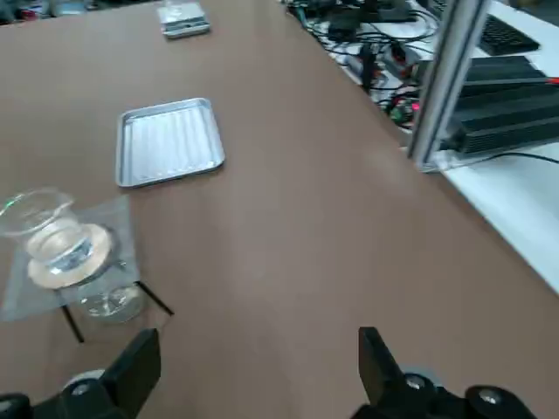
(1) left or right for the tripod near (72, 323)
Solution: left
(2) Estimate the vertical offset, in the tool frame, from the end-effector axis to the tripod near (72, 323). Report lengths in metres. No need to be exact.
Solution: 0.11 m down
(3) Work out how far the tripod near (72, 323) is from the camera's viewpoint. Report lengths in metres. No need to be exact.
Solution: 0.41 m
